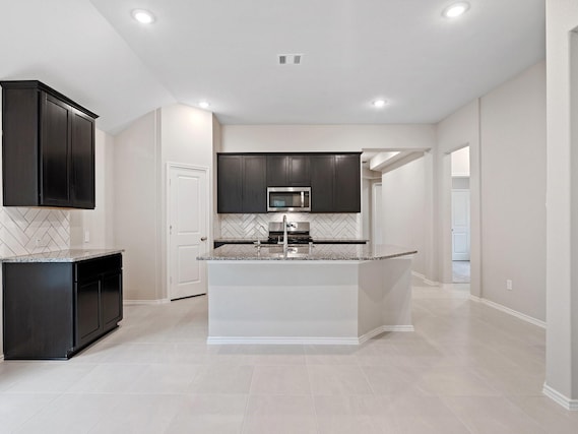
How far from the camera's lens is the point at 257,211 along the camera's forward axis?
19.2 feet

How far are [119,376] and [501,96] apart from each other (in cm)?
527

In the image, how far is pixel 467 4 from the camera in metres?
2.67

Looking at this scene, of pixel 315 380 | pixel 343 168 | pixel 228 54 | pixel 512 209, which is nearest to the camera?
pixel 315 380

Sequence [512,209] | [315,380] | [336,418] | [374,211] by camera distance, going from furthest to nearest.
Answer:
[374,211] → [512,209] → [315,380] → [336,418]

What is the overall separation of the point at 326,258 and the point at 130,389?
5.94 ft

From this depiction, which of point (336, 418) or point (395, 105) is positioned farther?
point (395, 105)

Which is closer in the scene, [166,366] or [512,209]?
[166,366]

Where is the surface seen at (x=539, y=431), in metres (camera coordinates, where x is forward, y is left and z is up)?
(1.93, -1.42, -1.22)

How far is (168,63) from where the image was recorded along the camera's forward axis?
358 centimetres

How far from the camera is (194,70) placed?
378 centimetres

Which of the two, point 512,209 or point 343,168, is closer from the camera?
point 512,209

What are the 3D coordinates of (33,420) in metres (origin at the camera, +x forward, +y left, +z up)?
(1.93, 1.55, -1.23)

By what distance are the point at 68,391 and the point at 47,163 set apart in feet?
6.29

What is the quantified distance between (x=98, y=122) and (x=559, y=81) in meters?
4.74

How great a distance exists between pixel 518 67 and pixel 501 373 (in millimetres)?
3322

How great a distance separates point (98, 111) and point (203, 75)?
1403 millimetres

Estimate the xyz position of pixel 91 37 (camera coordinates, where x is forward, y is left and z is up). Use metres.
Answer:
(2.86, 1.76, 1.60)

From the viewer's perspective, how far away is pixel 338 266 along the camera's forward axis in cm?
318

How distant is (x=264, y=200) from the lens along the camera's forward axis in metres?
5.84

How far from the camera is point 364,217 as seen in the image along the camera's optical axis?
9.69m

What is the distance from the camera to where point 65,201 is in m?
3.13

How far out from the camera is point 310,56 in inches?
137
